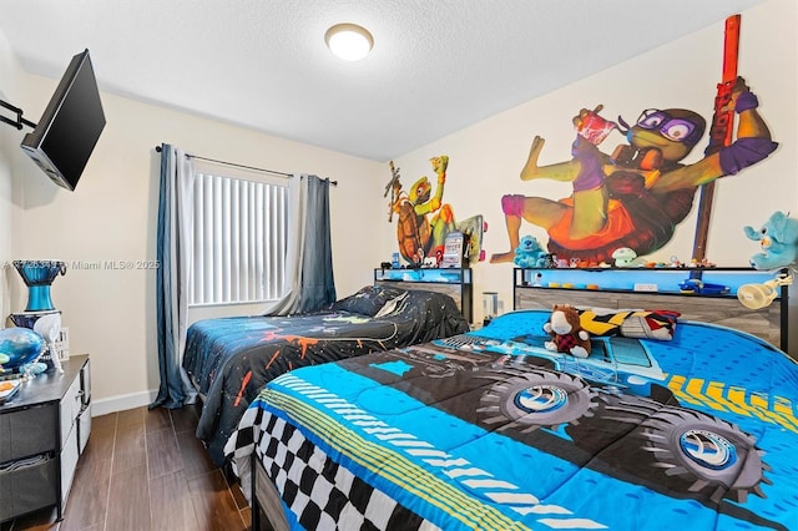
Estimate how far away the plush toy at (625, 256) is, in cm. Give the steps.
Opposite edges: (613, 263), (642, 262)
Physical size: about 18.5 cm
Size in pixels = sqrt((642 - 613)^2 + (263 - 262)^2) = 29 px
Focal length: about 330 px
Depth = focal length * physical size / size in pixels = 330 * 18.5 / 29 = 210.5 cm
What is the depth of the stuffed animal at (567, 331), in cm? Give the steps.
Opposite edges: (567, 304), (567, 354)
Physical size: about 26.4 cm
Size in pixels = 354 - 304 = 50 px
Depth = focal length * physical size / size in pixels = 330 * 26.4 / 50 = 174.2 cm
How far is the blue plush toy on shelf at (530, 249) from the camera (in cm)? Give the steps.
Opposite edges: (514, 253), (548, 253)
Physical size: about 25.8 cm
Size in pixels = 548 - 514 = 34 px
Depth = focal length * physical size / size in pixels = 330 * 25.8 / 34 = 250.4 cm
